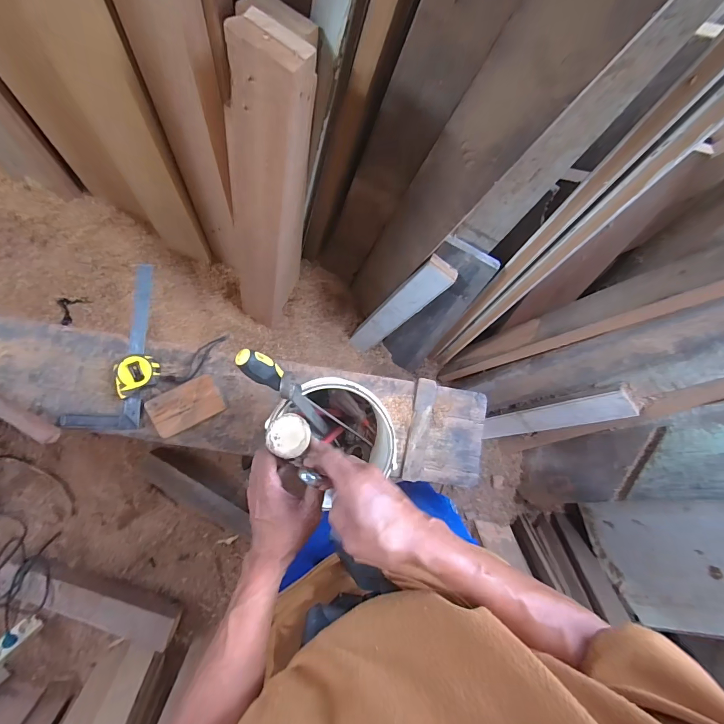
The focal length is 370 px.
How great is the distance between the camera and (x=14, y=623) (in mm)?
1162

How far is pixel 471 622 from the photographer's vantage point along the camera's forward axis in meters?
0.304

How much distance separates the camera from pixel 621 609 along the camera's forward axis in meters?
1.060

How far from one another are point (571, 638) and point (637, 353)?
651 millimetres

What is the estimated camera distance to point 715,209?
0.604 metres

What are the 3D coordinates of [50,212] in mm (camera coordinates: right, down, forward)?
(-738, -353, 876)

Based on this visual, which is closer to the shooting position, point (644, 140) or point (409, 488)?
point (644, 140)

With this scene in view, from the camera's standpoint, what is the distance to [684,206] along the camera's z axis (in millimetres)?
660

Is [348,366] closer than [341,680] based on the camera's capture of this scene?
No

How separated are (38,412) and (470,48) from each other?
2.893 feet

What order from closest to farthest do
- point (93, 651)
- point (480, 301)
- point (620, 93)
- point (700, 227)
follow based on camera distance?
1. point (620, 93)
2. point (700, 227)
3. point (480, 301)
4. point (93, 651)

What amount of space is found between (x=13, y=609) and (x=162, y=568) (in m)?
0.442

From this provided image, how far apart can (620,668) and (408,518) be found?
19.2cm

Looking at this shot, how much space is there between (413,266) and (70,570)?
1.396m

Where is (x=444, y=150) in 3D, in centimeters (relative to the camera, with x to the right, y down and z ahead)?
(12.8, -33.1, 57.8)

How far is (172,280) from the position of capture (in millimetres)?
1050

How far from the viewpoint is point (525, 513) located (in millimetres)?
1304

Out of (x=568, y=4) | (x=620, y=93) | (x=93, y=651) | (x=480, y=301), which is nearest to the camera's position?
(x=568, y=4)

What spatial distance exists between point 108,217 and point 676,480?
150.6 centimetres

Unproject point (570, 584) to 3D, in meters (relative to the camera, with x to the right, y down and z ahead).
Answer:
(0.620, 0.660, 1.101)

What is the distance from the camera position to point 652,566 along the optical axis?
1.042 metres

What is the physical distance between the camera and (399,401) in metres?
0.717

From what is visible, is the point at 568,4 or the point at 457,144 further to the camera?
the point at 457,144
